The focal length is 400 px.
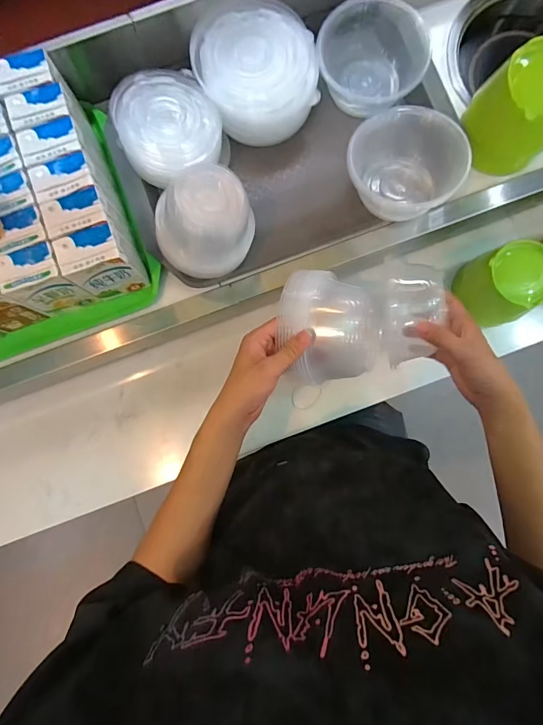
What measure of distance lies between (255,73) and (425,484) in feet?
1.618

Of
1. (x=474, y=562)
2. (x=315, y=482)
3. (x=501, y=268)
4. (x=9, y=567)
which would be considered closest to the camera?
(x=474, y=562)

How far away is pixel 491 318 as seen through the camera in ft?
1.998

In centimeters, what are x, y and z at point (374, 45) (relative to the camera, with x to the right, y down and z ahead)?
(13.4, -41.1, 51.8)

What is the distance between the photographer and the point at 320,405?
2.099ft

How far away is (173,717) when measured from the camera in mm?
207

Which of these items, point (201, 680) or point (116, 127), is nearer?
point (201, 680)

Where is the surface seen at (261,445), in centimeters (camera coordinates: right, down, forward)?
(-1.6, 12.8, 61.4)

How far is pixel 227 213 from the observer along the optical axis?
446 mm

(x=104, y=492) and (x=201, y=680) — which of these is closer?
(x=201, y=680)

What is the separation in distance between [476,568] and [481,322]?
458 mm

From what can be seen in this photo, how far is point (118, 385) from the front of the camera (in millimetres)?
644

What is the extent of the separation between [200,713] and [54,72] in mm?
605

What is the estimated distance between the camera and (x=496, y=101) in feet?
1.578

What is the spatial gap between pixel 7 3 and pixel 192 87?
1.607 metres

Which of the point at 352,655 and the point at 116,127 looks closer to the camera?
the point at 352,655

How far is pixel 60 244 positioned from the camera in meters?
0.421

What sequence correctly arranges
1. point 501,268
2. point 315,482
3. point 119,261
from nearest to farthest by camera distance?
point 315,482 → point 119,261 → point 501,268

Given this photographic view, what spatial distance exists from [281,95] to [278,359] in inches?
12.84

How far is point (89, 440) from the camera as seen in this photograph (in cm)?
63.8

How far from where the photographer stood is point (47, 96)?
0.438 m

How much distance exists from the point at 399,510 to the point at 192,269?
35.7 centimetres

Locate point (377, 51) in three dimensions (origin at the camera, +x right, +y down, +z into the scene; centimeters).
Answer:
(13.8, -40.6, 52.1)
